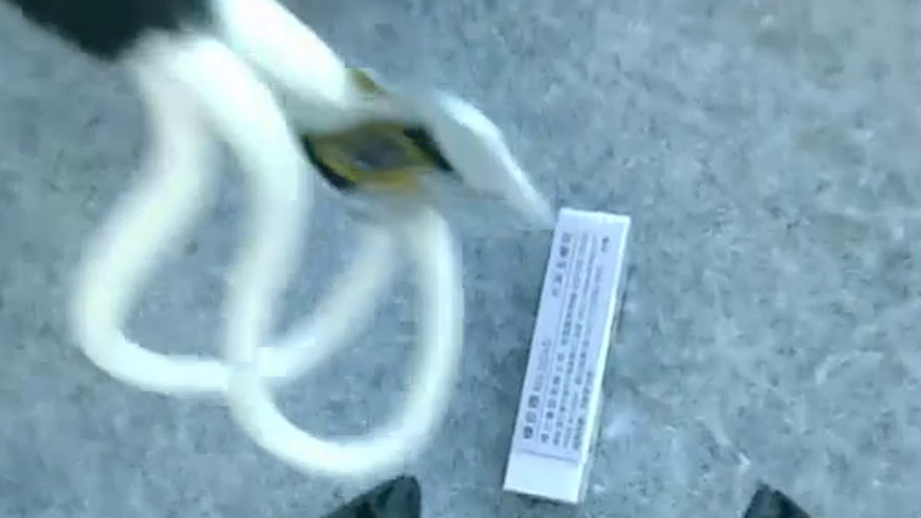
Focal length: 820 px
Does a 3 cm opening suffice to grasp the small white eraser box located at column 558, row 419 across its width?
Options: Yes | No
Yes
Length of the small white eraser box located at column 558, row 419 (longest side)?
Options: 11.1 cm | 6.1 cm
6.1 cm
